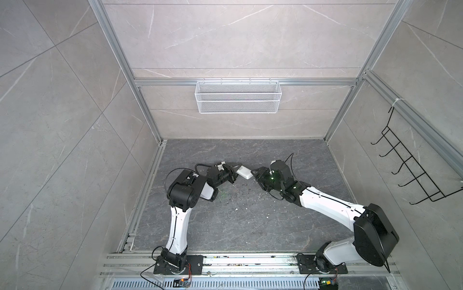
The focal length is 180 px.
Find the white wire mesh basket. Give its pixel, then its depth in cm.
(230, 99), 95.5 cm
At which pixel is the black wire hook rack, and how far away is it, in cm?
(402, 152), 72.7 cm
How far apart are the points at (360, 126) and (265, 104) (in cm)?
53.2
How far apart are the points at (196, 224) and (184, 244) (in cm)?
20.5
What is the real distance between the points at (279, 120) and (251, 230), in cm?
70.0
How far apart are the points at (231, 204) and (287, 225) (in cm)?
29.7
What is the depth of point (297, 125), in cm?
118.7
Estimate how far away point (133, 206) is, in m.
0.97
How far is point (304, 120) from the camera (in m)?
1.15
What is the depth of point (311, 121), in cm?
115.3
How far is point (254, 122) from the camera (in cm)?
115.9
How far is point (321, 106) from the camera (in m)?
1.07
